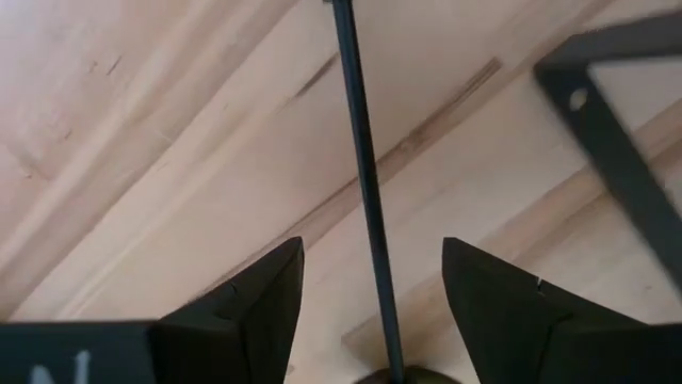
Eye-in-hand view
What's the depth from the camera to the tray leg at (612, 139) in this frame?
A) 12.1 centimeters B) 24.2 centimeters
A
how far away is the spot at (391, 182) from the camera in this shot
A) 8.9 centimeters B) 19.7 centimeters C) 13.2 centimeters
C
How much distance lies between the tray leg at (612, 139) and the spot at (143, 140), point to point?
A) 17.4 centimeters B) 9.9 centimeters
A
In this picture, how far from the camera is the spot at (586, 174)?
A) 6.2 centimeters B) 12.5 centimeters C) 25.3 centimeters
B
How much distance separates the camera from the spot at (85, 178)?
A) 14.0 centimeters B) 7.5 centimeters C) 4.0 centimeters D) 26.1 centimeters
A
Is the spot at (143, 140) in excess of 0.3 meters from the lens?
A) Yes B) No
B
